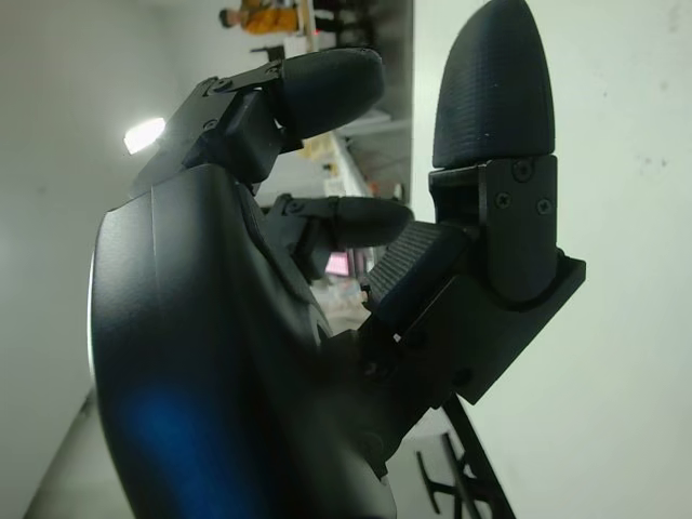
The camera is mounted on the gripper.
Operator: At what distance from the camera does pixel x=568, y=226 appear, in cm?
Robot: Approx. 25.5 cm
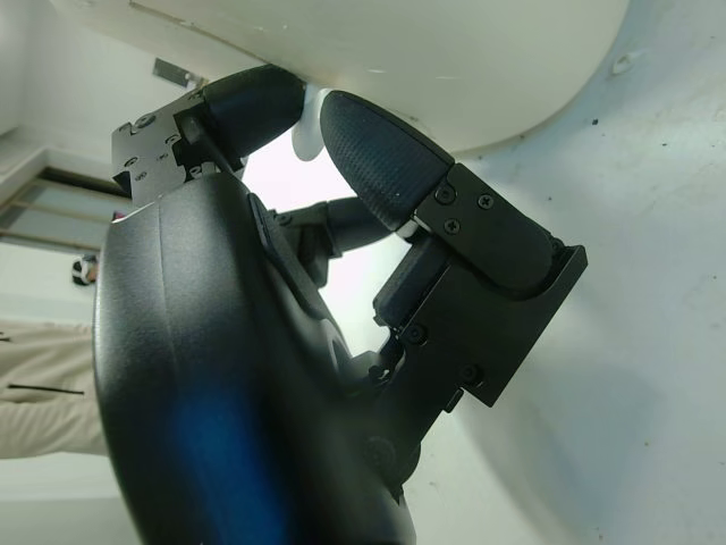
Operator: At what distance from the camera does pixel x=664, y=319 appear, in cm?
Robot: Approx. 10.6 cm
